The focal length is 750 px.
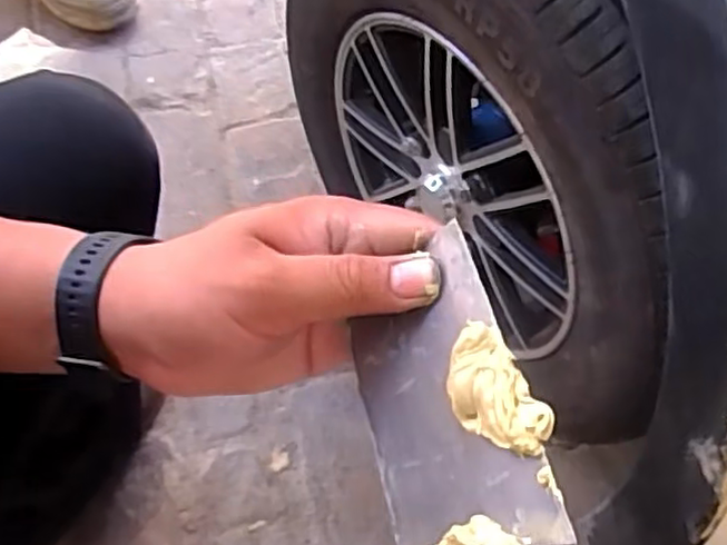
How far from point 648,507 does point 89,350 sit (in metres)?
0.360

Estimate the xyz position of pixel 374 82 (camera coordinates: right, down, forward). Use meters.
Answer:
(0.011, -0.188, 0.752)

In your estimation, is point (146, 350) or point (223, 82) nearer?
point (146, 350)

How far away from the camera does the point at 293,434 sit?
0.893m

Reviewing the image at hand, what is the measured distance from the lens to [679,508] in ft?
1.436

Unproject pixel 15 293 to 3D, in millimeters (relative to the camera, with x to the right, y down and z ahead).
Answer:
(-147, 9, 318)

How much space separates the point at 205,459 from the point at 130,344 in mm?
597

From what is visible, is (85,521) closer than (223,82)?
Yes

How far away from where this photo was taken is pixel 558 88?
490 millimetres

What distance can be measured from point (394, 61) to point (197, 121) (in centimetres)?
49.0

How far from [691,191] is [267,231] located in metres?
0.193

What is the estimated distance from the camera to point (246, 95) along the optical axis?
1124 millimetres

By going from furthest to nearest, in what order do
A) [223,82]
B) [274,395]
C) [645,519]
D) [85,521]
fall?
[223,82]
[274,395]
[85,521]
[645,519]

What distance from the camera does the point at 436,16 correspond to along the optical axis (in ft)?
1.865

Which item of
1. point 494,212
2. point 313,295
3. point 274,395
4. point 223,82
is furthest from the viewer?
point 223,82

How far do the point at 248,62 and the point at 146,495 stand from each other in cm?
65.8

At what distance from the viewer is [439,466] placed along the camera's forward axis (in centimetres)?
26.9

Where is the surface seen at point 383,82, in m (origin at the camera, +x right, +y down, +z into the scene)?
(0.020, -0.185, 0.740)

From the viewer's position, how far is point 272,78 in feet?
3.747

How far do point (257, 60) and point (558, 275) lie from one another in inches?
27.45

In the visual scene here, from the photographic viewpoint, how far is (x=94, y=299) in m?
0.310

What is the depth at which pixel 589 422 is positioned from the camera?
2.222 ft

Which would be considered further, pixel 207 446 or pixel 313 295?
pixel 207 446
